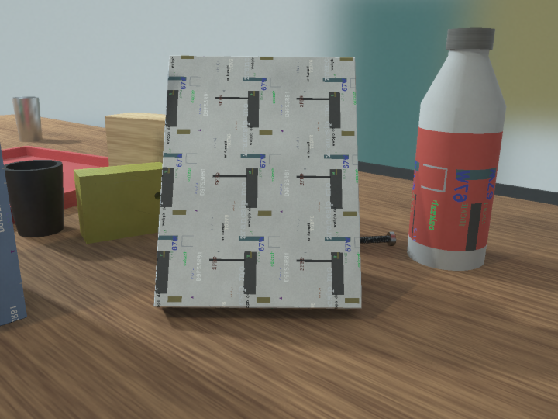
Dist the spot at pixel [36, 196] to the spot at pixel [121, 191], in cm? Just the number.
6.8
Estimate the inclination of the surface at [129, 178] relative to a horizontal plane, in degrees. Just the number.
90
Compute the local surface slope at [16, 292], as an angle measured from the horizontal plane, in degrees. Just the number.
90
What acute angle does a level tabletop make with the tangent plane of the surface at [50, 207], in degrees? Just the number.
84
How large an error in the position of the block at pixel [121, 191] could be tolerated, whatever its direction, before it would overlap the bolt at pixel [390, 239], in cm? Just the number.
15.4
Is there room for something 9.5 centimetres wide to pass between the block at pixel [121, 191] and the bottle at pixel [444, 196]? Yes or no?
Yes.
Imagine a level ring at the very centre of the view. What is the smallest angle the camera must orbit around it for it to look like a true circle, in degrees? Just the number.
73
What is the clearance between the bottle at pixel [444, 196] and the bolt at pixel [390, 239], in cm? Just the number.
1.0
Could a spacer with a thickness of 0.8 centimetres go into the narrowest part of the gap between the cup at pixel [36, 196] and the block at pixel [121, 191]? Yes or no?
Yes.
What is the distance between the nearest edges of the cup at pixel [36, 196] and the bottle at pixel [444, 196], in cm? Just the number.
28.5
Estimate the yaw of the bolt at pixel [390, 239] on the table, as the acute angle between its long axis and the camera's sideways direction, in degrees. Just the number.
9
